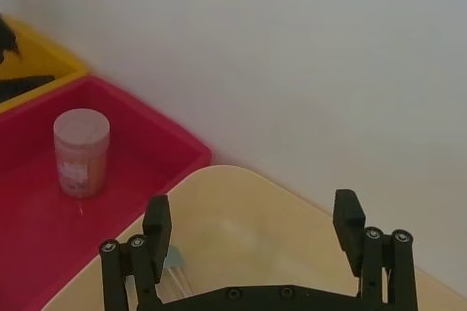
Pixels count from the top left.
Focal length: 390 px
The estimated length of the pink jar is 3.5 in.
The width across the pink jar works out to 1.7 in.
